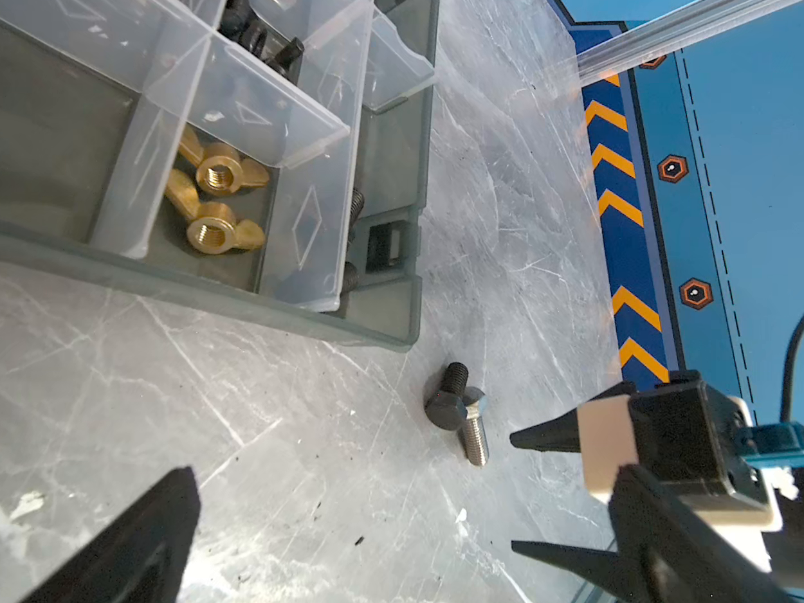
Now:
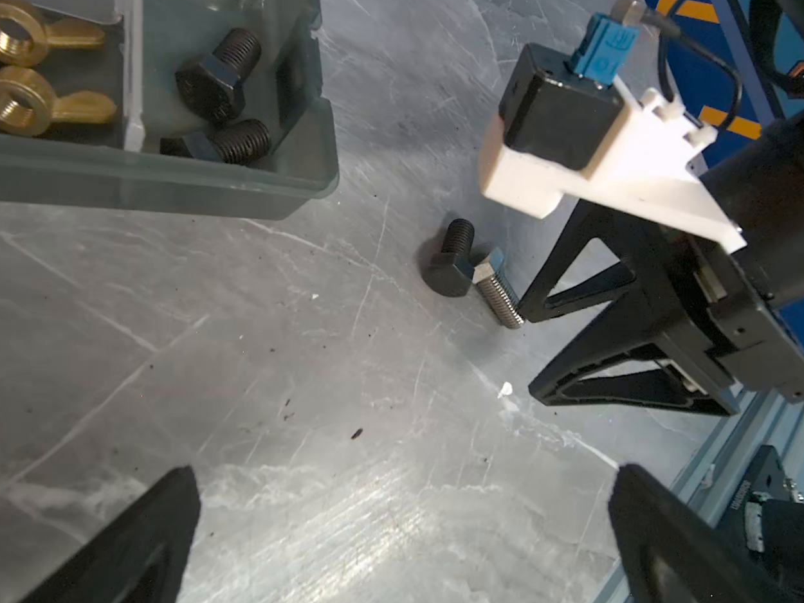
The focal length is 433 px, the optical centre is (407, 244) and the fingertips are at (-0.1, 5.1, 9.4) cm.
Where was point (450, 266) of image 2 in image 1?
[453, 407]
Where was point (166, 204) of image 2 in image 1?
[277, 323]
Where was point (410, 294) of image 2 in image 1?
[413, 420]
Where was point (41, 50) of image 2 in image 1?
[234, 187]
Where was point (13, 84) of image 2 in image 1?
[217, 220]
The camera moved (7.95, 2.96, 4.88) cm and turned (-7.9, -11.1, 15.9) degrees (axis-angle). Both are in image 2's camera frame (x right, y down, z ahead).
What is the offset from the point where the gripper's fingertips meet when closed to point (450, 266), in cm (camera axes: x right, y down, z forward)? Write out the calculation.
Same point in image 1: (453, 407)
Lens distortion: small
Without the rotation = (453, 407) rotated by (7.9, 11.1, -15.9) degrees = (572, 318)
Disparity in x = 572 − 450 = 122 px
Pixels from centre = 572 − 407 = 165 px
Depth = (focal length × move right − pixels from centre × move ahead) ÷ disparity = (433 × 7.95 − 165 × 4.88) ÷ 122 = (3442.35 − 805.2) ÷ 122 = 2637.15 ÷ 122 = 21.6 cm
Right of the camera = (x − centre x) × depth ÷ focal length = (450 − 407) × 21.6 ÷ 433 = 2.1 cm
Down from the camera = (y − centre y) × depth ÷ focal length = (266 − 244) × 21.6 ÷ 433 = 1.1 cm
From the fingertips = (right, down, depth) − fingertips = (2.1, 1.1, 21.6) − (-0.1, 5.1, 9.4) = (2.2, -4.0, 12.2) cm
Would closing now pinch that exact spot? no
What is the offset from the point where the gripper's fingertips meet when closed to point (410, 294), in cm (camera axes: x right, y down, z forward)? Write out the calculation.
Same point in image 1: (413, 420)
Lens distortion: small
Without the rotation = (413, 420) rotated by (7.9, 11.1, -15.9) degrees = (535, 339)
Disparity in x = 535 − 410 = 125 px
Pixels from centre = 535 − 407 = 128 px
Depth = (focal length × move right − pixels from centre × move ahead) ÷ disparity = (433 × 7.95 − 128 × 4.88) ÷ 125 = (3442.35 − 624.64) ÷ 125 = 2817.71 ÷ 125 = 22.5 cm
Right of the camera = (x − centre x) × depth ÷ focal length = (410 − 407) × 22.5 ÷ 433 = 0.2 cm
Down from the camera = (y − centre y) × depth ÷ focal length = (294 − 244) × 22.5 ÷ 433 = 2.6 cm
From the fingertips = (right, down, depth) − fingertips = (0.2, 2.6, 22.5) − (-0.1, 5.1, 9.4) = (0.3, -2.5, 13.1) cm
Would closing now pinch that exact spot? no
